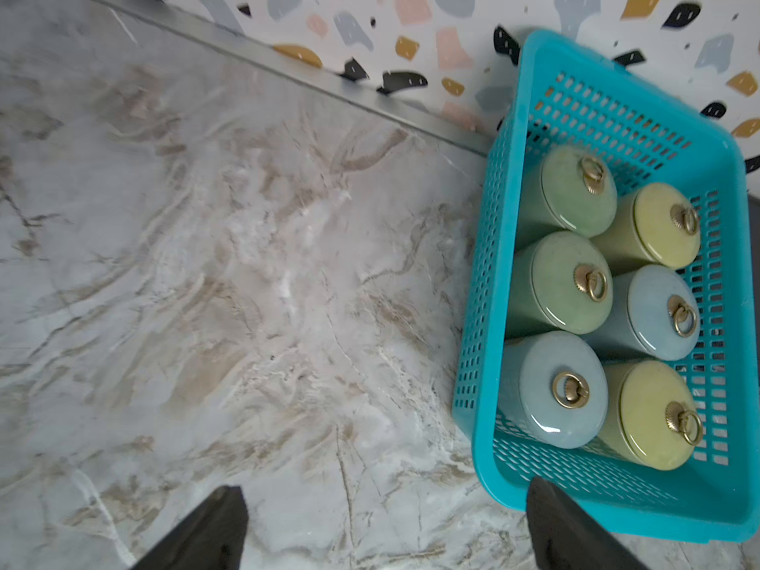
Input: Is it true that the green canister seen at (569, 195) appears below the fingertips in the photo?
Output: No.
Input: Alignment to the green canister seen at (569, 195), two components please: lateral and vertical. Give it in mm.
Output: 150 millimetres to the right and 42 millimetres up to line up with the green canister seen at (569, 195).
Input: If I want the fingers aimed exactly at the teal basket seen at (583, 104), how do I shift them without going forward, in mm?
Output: Approximately 185 millimetres to the right and 107 millimetres up.
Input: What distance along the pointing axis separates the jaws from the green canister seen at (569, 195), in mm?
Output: 222 millimetres.
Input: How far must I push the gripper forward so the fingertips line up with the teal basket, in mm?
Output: 301 millimetres.
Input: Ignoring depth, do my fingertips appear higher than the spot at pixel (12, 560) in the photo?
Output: Yes.
